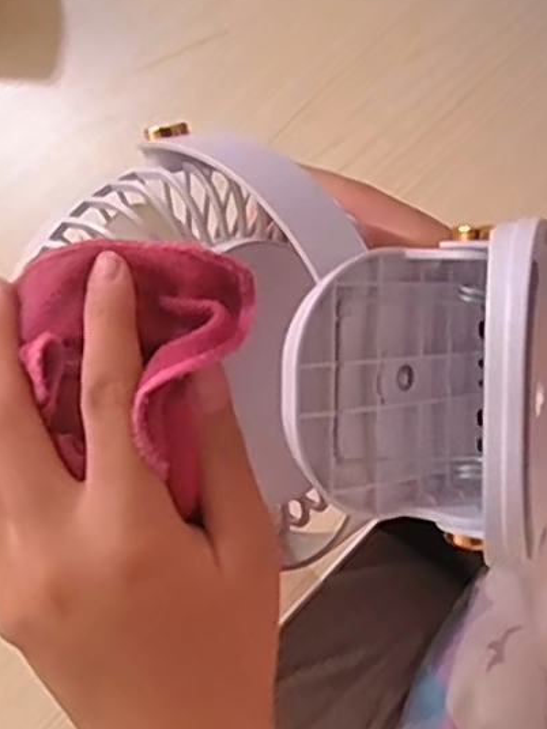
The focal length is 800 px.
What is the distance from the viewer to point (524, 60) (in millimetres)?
490

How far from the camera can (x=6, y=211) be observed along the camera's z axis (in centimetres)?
53.1

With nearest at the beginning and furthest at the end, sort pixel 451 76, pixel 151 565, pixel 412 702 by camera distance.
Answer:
1. pixel 151 565
2. pixel 412 702
3. pixel 451 76

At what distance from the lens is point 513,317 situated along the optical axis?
0.597 ft

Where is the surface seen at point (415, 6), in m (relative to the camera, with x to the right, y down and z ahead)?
(0.096, -0.243, 0.515)

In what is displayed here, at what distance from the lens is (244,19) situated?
0.54 metres

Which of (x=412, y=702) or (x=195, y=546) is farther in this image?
(x=412, y=702)

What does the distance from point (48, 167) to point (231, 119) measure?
0.12m

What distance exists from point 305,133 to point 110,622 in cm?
38.8

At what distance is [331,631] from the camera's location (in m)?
0.50

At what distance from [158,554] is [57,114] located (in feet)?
1.26

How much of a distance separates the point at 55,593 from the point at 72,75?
0.40m

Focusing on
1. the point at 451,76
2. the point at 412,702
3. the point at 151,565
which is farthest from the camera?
the point at 451,76

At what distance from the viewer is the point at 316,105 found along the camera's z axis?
537 mm

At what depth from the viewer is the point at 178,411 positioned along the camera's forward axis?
0.24 meters

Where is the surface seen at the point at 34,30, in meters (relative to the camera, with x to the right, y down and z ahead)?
(-0.164, -0.232, 0.551)

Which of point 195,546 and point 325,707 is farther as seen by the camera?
point 325,707

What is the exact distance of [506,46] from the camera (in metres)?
0.49

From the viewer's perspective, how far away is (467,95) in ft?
1.68

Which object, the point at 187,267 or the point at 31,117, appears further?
the point at 31,117

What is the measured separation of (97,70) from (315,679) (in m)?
0.41

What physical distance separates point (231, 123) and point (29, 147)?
0.438 feet

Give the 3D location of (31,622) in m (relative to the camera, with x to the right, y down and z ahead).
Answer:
(-0.068, 0.072, 0.245)
